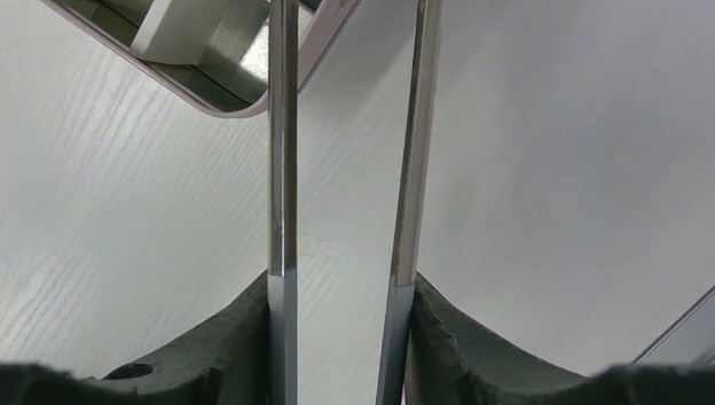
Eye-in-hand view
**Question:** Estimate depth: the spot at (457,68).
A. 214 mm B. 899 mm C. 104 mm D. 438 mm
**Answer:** A.

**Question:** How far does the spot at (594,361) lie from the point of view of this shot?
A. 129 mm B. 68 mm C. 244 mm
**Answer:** C.

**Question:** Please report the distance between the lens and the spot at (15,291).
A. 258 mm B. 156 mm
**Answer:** A.

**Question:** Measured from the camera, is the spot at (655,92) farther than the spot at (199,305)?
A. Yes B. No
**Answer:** B.

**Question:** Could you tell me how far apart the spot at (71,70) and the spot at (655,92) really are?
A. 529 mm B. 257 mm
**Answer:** B.

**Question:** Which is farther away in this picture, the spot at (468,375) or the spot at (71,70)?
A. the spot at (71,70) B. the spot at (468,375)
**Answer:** A.

